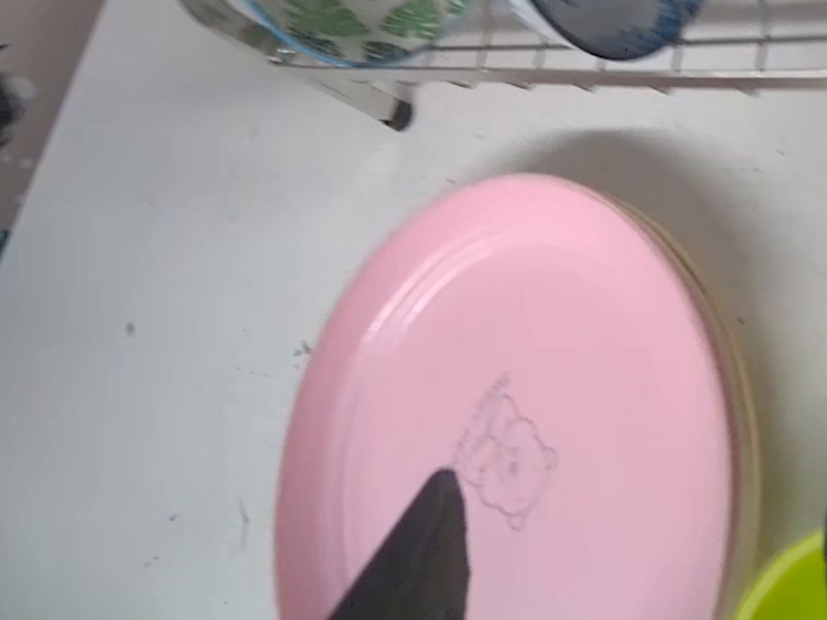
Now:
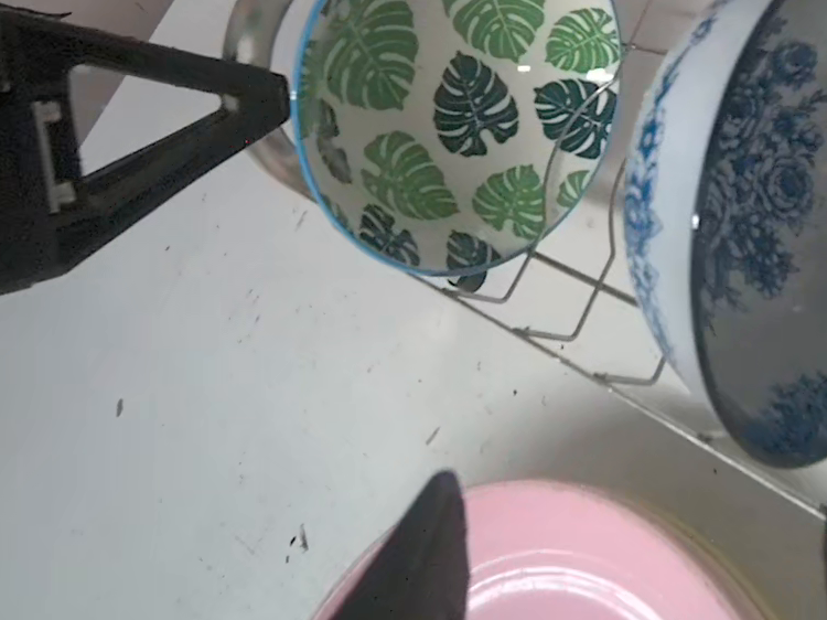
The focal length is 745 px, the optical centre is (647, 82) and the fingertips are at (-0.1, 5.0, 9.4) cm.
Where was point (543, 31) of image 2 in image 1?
out of view
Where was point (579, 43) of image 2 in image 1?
out of view
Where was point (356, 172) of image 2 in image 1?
[280, 10]
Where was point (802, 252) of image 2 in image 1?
out of view
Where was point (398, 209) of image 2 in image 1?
[319, 31]
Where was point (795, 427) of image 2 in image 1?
[624, 49]
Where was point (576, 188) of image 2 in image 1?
out of view
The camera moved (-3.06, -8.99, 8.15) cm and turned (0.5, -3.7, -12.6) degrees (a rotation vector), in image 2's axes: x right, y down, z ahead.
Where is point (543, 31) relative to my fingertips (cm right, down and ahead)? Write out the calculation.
In image 1: out of view, so can't triangulate
Depth by eye ≈ 29.5 cm
Right of the camera = (x − centre x) × depth ÷ focal length = (543 − 647) × 29.5 ÷ 745 = -4.1 cm
Down from the camera = (y − centre y) × depth ÷ focal length = (31 − 82) × 29.5 ÷ 745 = -2.0 cm
From the fingertips = (right, down, depth) − fingertips = (-4.1, -2.0, 29.5) − (-0.1, 5.0, 9.4) = (-4.0, -7.0, 20.1) cm
Would the fingertips close on that exact spot? no
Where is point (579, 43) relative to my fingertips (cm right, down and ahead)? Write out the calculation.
In image 1: out of view, so can't triangulate
Depth by eye ≈ 29.0 cm
Right of the camera = (x − centre x) × depth ÷ focal length = (579 − 647) × 29.0 ÷ 745 = -2.6 cm
Down from the camera = (y − centre y) × depth ÷ focal length = (43 − 82) × 29.0 ÷ 745 = -1.5 cm
From the fingertips = (right, down, depth) − fingertips = (-2.6, -1.5, 29.0) − (-0.1, 5.0, 9.4) = (-2.5, -6.5, 19.6) cm
Would the fingertips close on that exact spot? no
